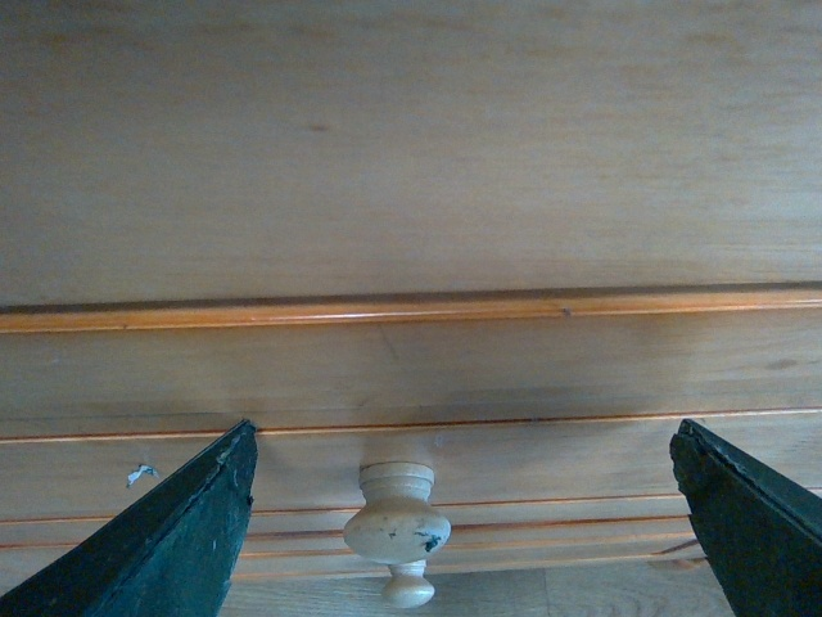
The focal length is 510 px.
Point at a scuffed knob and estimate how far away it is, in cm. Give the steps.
Position in the image: (396, 521)
Edges: (350, 519), (444, 544)
Size in the image = √((444 − 350)² + (544 − 519)²) = 97 px
Real size ≈ 2.2 cm
Distance from the camera = focal length × real size / size in the image = 510 × 2.2 / 97 = 11.6 cm
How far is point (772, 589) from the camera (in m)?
0.075
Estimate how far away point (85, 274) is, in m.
0.062
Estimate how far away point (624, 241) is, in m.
0.061
